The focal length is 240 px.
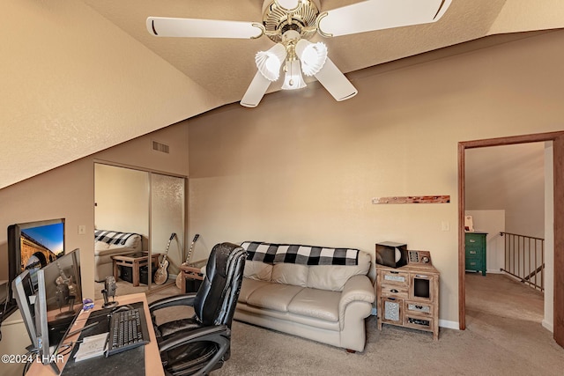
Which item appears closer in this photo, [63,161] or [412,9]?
[412,9]

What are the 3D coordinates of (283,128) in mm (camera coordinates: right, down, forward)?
(20, -917, 3744)

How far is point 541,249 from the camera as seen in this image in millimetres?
4492

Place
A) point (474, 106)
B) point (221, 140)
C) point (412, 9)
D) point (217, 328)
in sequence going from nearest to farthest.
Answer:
point (412, 9), point (217, 328), point (474, 106), point (221, 140)

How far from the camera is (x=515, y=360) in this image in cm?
214

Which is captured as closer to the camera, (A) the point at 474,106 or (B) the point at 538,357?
(B) the point at 538,357

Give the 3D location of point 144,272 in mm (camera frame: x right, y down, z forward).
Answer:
(-2264, 1398, 4043)

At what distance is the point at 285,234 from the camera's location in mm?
3664

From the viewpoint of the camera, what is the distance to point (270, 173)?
3.83m

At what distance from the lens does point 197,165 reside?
14.8ft

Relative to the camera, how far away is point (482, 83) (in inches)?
105

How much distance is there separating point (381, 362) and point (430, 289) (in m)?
0.89

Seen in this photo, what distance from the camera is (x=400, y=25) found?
1.15m

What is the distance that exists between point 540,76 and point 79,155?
453cm

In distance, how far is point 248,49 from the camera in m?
1.92

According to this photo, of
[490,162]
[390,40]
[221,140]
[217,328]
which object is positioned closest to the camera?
[217,328]

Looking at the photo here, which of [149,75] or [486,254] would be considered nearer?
[149,75]

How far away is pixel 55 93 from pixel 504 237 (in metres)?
7.03

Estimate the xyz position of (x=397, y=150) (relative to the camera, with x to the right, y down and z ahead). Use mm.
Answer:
(1430, -468, 3020)

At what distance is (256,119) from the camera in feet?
13.1

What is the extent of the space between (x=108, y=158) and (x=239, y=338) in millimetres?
2828

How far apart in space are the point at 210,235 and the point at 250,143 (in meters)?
1.77

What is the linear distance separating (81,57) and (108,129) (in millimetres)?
726
